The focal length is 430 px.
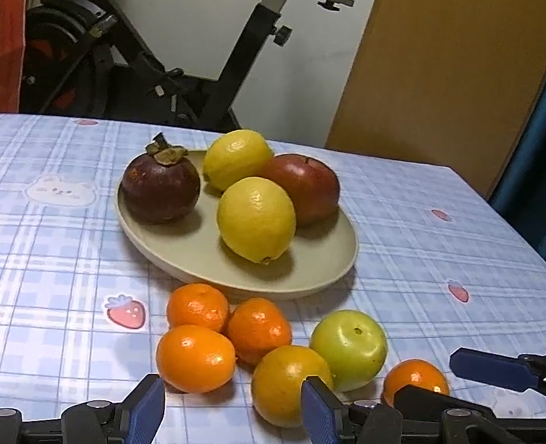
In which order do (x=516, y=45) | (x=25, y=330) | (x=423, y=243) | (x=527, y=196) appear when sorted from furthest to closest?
1. (x=527, y=196)
2. (x=516, y=45)
3. (x=423, y=243)
4. (x=25, y=330)

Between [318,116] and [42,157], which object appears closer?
[42,157]

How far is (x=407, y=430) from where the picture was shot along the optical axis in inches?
3.73

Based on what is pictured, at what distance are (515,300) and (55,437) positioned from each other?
44.1 centimetres

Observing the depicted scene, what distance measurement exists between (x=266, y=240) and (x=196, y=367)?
0.112 meters

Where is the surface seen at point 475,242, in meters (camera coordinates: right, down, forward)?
(0.245, 0.017, 0.478)

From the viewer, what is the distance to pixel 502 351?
0.319 m

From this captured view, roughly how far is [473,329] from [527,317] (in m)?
0.098

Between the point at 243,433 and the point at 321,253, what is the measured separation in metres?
0.179

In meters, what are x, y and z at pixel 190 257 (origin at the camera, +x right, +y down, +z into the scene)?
(-0.059, 0.025, 0.301)

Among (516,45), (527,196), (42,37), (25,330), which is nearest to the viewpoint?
(25,330)

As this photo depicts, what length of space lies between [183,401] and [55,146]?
0.313 m

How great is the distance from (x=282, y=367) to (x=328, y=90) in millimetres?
1226

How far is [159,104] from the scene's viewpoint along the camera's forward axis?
112.5 cm

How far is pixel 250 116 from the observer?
1382mm

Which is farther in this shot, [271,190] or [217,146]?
[217,146]

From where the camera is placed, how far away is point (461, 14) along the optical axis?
1.915ft

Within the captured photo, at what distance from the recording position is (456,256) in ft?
1.415

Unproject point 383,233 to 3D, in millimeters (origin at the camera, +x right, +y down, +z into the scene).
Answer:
(112, 10, 422)

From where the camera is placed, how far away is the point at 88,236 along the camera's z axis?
295mm

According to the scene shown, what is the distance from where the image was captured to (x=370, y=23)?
635 mm

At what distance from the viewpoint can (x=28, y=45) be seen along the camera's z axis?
3.476 feet
